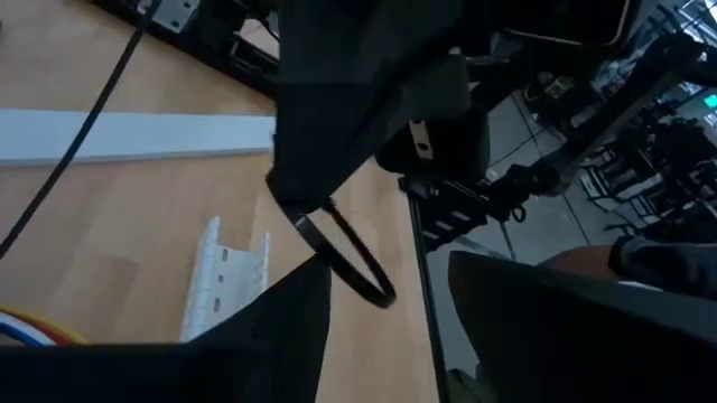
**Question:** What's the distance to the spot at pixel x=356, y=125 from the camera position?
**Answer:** In camera coordinates, the spot at pixel x=356, y=125 has a depth of 0.109m.

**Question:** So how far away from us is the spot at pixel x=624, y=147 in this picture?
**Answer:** The spot at pixel x=624, y=147 is at a depth of 4.048m.

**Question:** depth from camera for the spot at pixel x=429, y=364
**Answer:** The spot at pixel x=429, y=364 has a depth from the camera of 0.430m.

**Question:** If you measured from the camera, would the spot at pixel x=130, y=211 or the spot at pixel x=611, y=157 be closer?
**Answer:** In this photo, of the spot at pixel x=130, y=211 and the spot at pixel x=611, y=157, the one closer to the camera is the spot at pixel x=130, y=211.

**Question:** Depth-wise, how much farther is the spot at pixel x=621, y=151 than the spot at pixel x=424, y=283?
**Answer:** The spot at pixel x=621, y=151 sits deeper in the scene than the spot at pixel x=424, y=283, by 3.556m.

